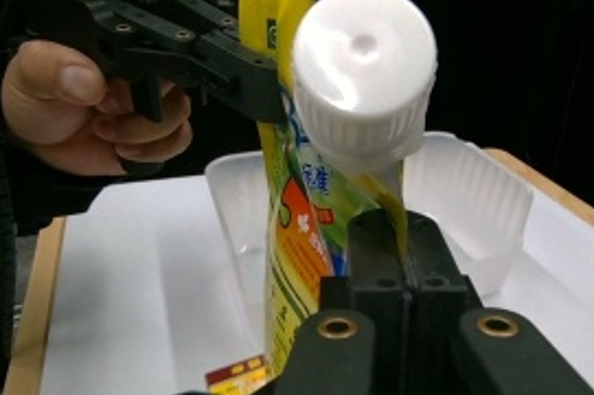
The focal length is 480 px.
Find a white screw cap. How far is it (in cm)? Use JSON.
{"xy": [362, 69], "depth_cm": 8.5}
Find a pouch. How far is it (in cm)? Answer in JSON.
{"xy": [297, 209], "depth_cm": 17.5}
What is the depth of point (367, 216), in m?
0.122
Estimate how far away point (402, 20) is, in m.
0.087
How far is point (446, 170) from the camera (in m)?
0.462
